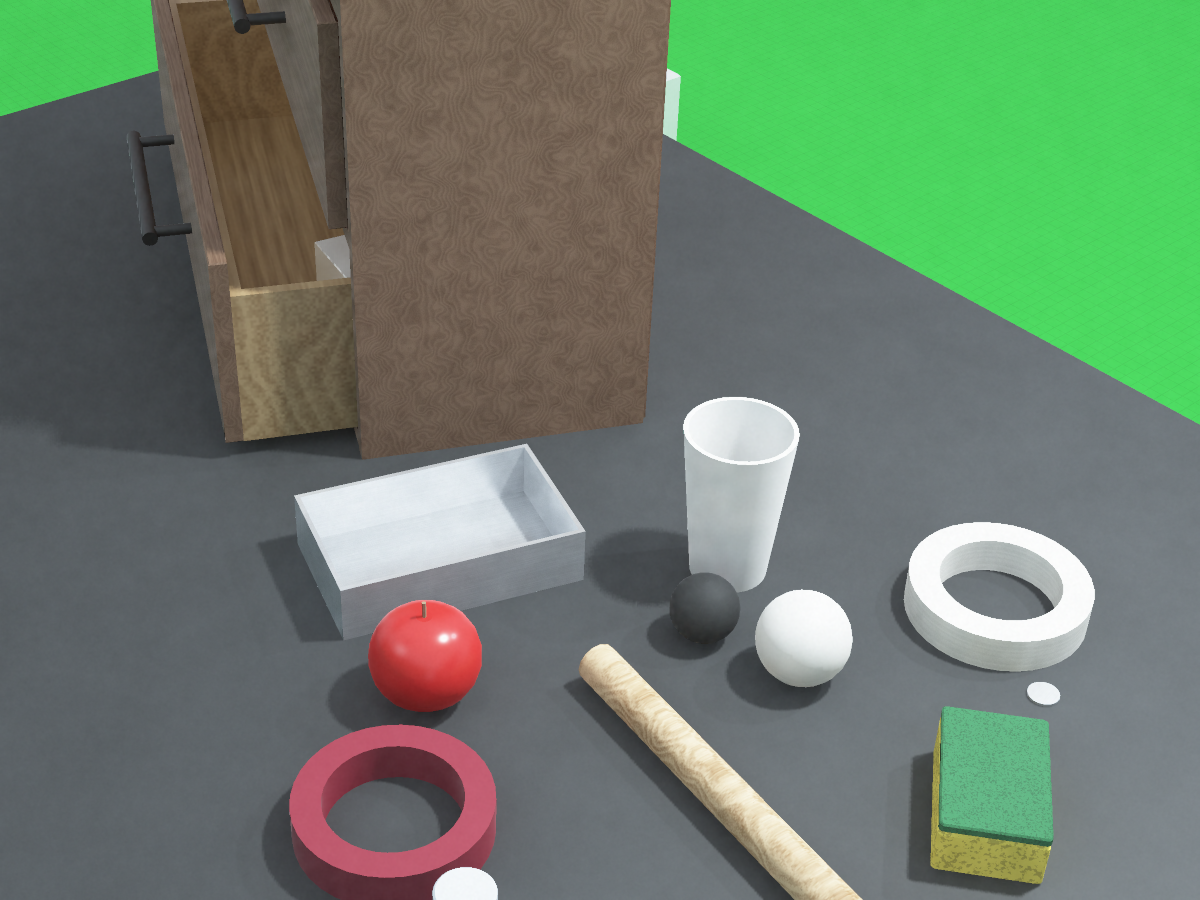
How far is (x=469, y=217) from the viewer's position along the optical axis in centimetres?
118.2

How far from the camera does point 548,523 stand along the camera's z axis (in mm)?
1209

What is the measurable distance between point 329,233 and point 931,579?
0.59 meters

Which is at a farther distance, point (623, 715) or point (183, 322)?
point (183, 322)

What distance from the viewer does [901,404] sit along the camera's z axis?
1347 millimetres

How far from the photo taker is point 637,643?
1131 millimetres

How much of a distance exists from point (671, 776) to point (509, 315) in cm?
34.5

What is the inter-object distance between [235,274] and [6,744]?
1.116 feet

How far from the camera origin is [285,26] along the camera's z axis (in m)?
1.28

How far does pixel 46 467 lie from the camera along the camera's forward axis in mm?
1250

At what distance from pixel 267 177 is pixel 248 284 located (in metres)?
0.17

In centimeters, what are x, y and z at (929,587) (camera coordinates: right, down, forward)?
(20.2, 8.4, 114.6)

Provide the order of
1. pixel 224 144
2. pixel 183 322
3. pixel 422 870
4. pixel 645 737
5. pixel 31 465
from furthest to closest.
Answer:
pixel 224 144 → pixel 183 322 → pixel 31 465 → pixel 645 737 → pixel 422 870

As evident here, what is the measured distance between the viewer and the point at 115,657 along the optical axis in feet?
3.62

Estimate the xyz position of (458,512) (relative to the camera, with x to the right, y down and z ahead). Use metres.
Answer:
(-0.092, 0.041, 1.223)

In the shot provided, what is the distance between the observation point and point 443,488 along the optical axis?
121.4 centimetres

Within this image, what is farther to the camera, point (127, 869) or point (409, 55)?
point (409, 55)
